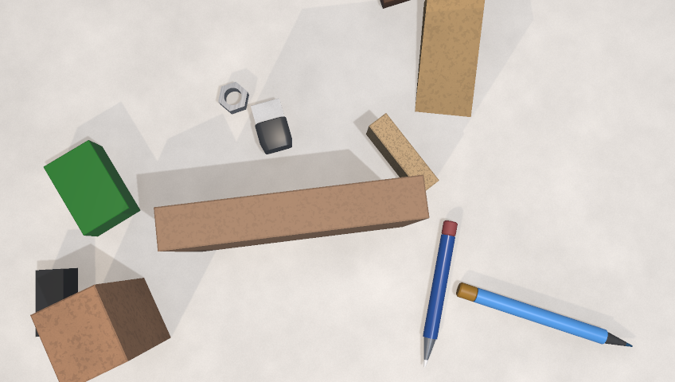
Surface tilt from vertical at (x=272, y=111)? 90 deg
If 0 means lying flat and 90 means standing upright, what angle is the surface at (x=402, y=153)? 0 deg
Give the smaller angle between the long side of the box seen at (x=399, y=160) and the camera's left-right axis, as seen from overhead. 52 deg
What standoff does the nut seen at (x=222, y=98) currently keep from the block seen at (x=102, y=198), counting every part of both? 0.089 m
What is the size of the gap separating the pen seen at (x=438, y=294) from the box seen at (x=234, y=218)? 0.028 m
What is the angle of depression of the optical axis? 84 deg
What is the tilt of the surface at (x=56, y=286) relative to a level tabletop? 0 deg
